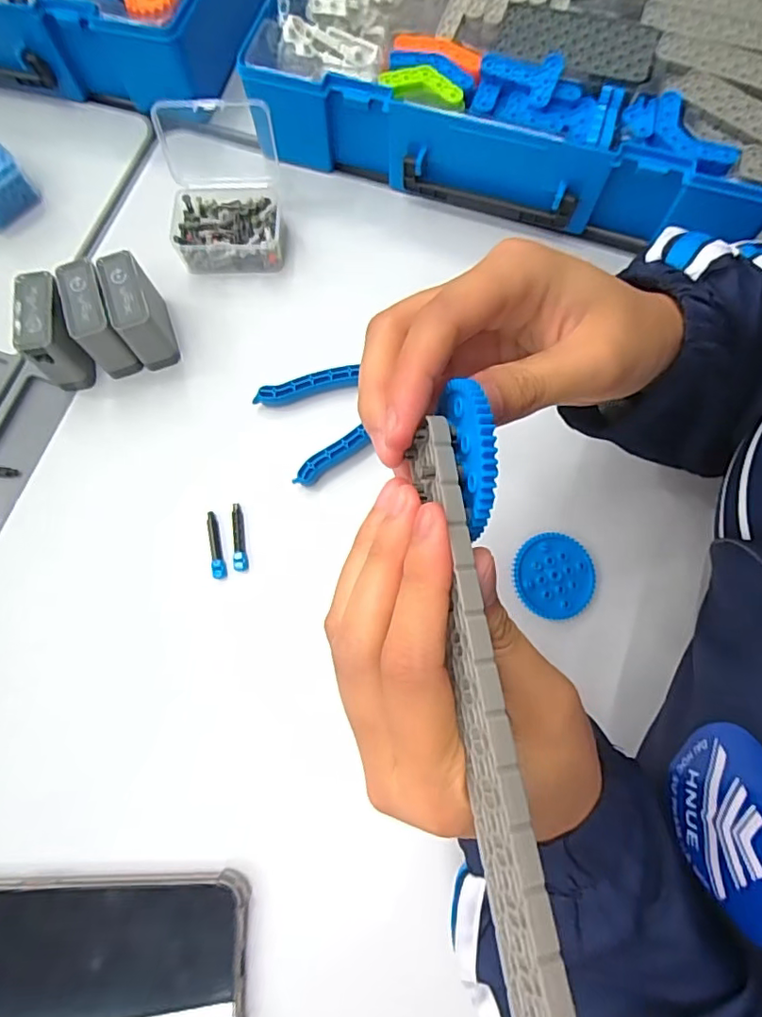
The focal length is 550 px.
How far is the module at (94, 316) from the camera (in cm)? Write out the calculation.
Edge pixels: (65, 264), (120, 378)
Real size ≈ 8.4 cm
Size in pixels = √((120 - 65)² + (378 - 264)²) = 127 px
Depth = focal length × real size / size in pixels = 550 × 8.4 / 127 = 36.4 cm
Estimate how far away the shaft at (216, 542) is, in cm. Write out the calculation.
Edge pixels: (211, 511), (220, 580)
Real size ≈ 4.3 cm
Size in pixels = √((220 - 211)² + (580 - 511)²) = 70 px
Depth = focal length × real size / size in pixels = 550 × 4.3 / 70 = 33.8 cm
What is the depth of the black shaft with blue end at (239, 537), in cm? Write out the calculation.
Edge pixels: (235, 503), (241, 572)
Real size ≈ 4.3 cm
Size in pixels = √((241 - 235)² + (572 - 503)²) = 69 px
Depth = focal length × real size / size in pixels = 550 × 4.3 / 69 = 34.3 cm
